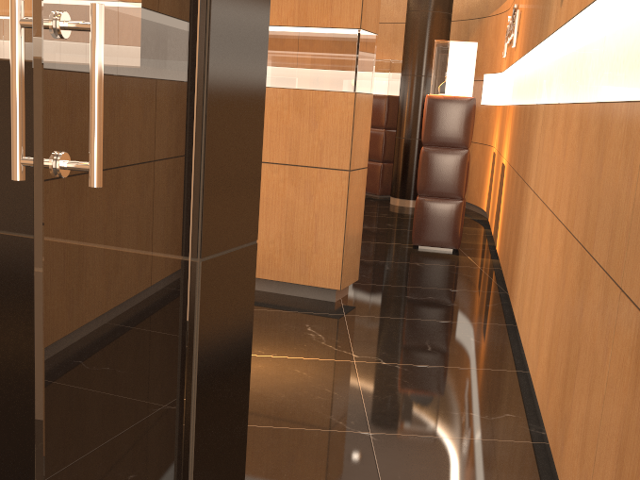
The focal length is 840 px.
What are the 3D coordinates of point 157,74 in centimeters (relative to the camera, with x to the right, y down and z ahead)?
(-38, -38, 197)

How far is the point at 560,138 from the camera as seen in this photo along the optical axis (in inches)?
160

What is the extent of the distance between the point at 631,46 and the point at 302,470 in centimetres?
188

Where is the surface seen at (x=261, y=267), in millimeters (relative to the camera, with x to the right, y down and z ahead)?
(-420, 198, 5994)

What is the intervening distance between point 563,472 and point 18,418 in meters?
1.87

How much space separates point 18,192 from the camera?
2.52m

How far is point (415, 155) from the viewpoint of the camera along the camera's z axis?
11542 mm

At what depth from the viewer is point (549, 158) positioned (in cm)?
445

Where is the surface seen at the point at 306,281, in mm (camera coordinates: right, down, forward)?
(-94, 294, 5890)

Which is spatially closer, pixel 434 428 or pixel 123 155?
pixel 123 155

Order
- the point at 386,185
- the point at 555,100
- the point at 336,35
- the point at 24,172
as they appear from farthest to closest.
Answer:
1. the point at 386,185
2. the point at 336,35
3. the point at 555,100
4. the point at 24,172

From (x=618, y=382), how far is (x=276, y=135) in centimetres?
390

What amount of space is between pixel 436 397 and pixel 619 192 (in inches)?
72.9

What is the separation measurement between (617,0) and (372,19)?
2941 millimetres

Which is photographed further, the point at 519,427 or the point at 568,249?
the point at 519,427

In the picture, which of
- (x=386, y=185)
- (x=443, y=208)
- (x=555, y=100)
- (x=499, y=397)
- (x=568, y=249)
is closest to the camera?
(x=568, y=249)

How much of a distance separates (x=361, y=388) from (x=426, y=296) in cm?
222

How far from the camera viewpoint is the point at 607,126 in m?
2.84

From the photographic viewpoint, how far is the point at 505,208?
7332 millimetres

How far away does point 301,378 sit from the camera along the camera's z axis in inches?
167

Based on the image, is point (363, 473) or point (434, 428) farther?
point (434, 428)

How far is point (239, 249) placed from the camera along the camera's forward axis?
102 inches

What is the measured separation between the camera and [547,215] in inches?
168
